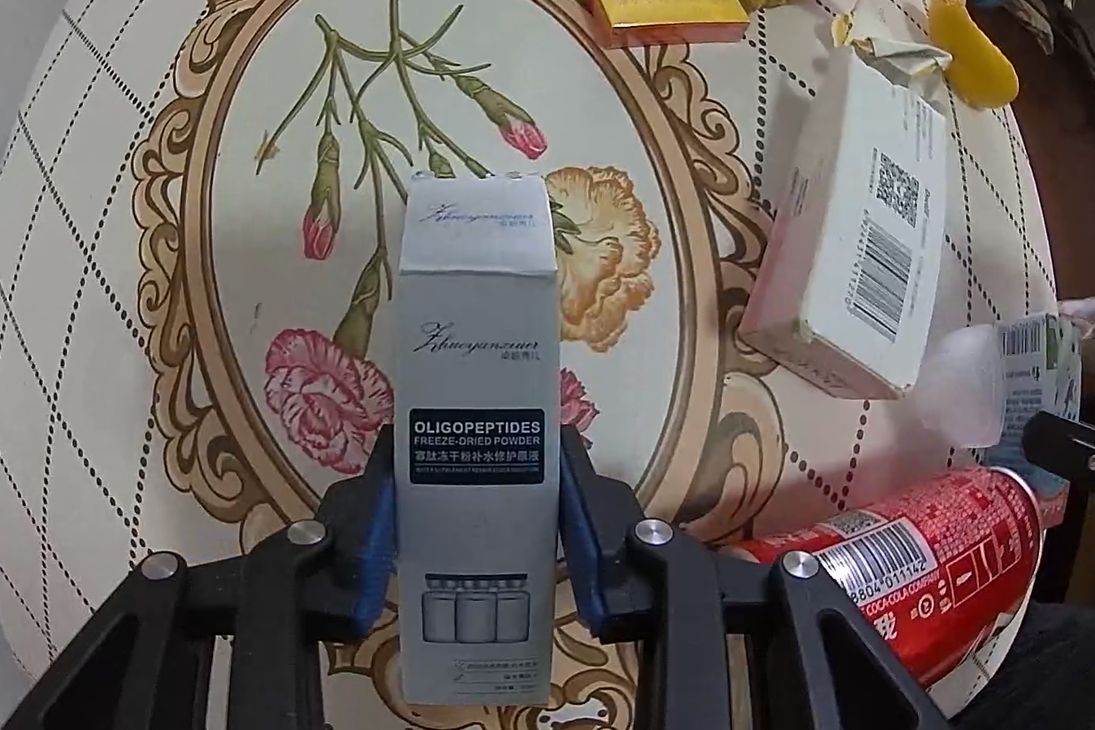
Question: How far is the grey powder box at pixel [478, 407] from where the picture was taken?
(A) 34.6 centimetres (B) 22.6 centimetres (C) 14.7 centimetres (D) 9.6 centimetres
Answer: D

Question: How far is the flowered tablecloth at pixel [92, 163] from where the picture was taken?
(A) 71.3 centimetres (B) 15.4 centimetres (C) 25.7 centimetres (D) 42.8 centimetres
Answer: B

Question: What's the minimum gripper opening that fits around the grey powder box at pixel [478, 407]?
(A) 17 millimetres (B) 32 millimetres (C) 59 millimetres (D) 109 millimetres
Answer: B

